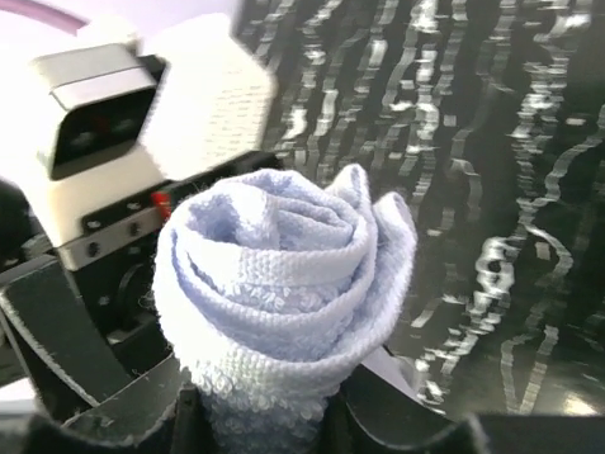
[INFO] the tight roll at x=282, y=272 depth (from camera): 8.5 centimeters
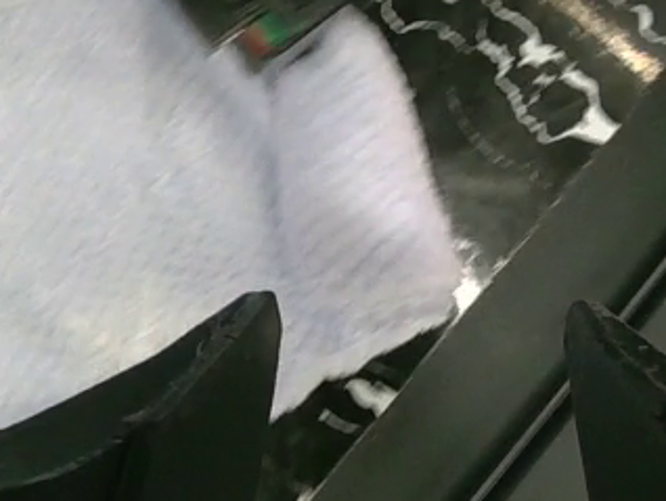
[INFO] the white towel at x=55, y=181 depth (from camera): 24.3 centimeters
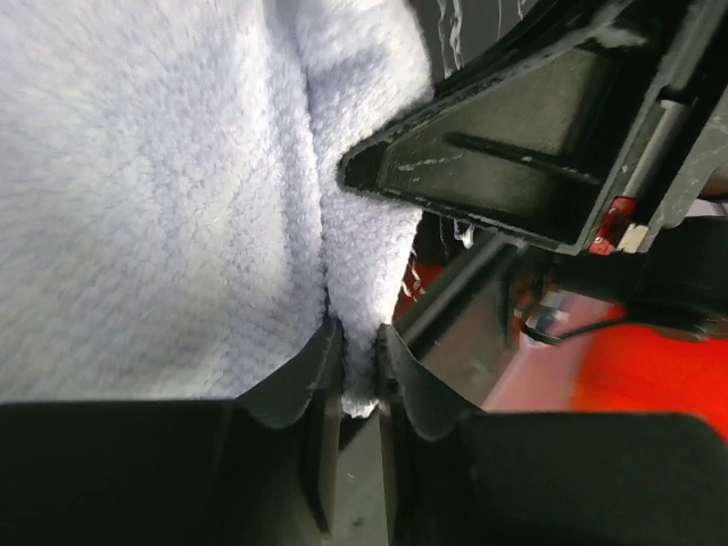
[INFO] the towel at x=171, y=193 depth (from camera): 12.4 centimeters
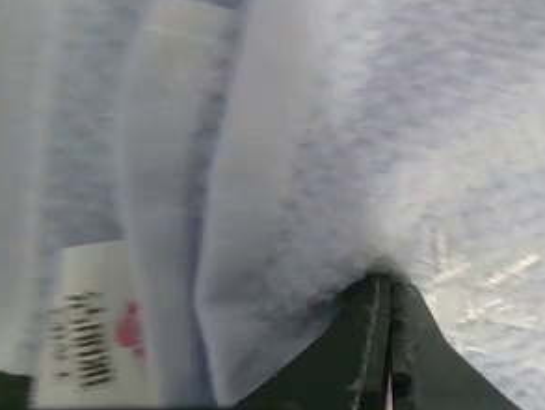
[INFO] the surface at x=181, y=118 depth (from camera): 13.4 centimeters
